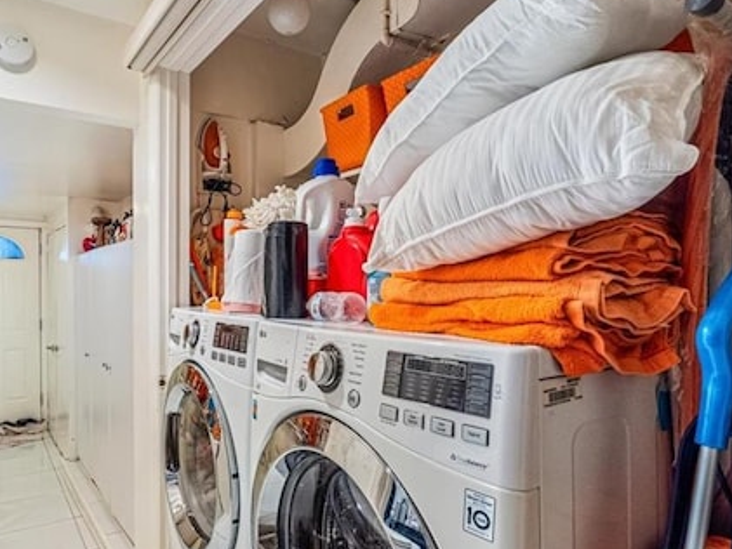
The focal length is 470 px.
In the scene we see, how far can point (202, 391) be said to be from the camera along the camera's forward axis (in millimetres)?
1198

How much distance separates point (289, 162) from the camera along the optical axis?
202 centimetres

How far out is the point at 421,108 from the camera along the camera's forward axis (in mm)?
803

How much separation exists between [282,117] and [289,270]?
1228mm

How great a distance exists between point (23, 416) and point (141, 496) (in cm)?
374

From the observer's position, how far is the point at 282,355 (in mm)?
948

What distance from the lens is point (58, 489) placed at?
9.74 ft

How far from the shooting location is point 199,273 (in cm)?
178

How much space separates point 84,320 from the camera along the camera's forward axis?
3.03 metres

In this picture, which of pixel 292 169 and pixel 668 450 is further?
pixel 292 169

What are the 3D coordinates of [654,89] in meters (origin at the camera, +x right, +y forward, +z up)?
(0.31, 0.59, 0.20)

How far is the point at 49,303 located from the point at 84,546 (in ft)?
9.47

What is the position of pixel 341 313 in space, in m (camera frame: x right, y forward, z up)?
(-0.06, 1.10, -0.09)

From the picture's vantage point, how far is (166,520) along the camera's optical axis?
1660mm

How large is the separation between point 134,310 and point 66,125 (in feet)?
3.05

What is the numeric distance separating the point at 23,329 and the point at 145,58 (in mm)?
4108

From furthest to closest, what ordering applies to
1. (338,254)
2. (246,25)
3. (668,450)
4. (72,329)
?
(72,329), (246,25), (338,254), (668,450)

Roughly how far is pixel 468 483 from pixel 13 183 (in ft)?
12.2

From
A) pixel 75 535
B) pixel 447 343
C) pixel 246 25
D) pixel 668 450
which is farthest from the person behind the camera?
pixel 75 535

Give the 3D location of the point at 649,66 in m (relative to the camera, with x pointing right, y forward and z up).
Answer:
(0.32, 0.61, 0.24)

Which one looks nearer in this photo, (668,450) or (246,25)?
(668,450)

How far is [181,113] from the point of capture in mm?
1707

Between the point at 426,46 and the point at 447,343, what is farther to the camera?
the point at 426,46
